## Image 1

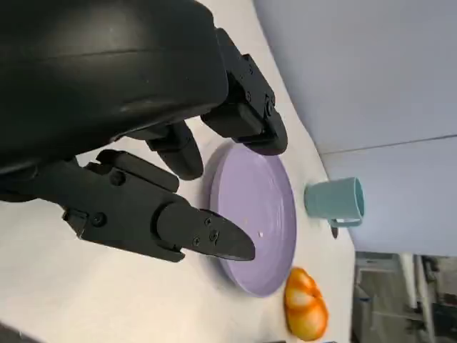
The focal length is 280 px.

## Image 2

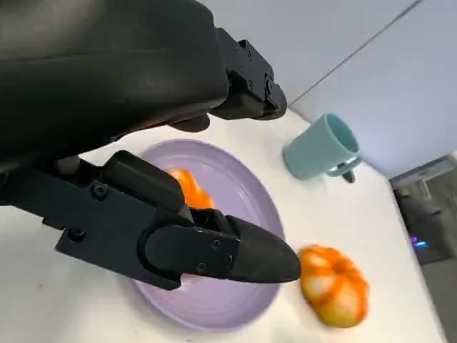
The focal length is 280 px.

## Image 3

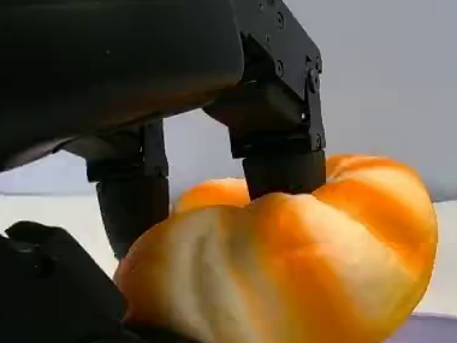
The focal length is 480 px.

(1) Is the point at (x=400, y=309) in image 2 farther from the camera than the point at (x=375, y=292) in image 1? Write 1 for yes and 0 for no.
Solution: 0
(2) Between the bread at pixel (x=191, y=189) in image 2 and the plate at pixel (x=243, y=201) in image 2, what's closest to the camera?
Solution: bread
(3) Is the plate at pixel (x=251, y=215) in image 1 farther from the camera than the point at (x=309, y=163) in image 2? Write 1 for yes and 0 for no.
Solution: 0
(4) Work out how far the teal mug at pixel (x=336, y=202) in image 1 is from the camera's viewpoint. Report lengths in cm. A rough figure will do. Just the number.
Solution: 51
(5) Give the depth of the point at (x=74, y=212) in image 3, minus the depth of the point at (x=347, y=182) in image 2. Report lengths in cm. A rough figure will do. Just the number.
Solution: -10
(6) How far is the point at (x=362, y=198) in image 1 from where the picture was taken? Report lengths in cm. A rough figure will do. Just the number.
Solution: 54
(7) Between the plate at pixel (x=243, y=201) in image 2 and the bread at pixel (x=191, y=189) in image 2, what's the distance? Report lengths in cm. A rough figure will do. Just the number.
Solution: 9
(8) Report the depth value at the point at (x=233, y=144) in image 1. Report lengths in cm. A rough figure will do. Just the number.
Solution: 38
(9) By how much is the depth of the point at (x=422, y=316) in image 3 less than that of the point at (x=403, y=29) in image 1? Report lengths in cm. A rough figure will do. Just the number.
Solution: 19
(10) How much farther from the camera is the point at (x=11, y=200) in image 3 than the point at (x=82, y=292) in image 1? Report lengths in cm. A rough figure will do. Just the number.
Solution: 32
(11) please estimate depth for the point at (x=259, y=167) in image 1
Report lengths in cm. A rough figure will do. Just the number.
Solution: 40
